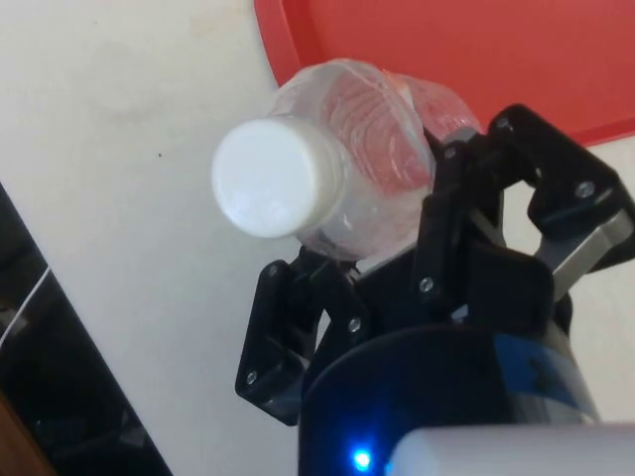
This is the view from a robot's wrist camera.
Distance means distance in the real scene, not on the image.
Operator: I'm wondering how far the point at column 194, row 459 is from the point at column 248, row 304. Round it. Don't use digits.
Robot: Nine inches
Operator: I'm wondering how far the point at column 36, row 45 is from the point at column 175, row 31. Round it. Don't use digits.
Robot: Five inches
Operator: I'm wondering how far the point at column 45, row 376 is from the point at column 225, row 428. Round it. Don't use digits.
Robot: Forty inches
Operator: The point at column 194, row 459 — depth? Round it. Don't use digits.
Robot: Twenty-seven inches
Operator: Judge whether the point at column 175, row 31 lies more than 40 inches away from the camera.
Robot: No
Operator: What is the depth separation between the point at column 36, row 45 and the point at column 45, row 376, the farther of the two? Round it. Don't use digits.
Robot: Thirty-nine inches
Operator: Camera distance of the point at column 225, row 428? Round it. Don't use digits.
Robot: Twenty-six inches
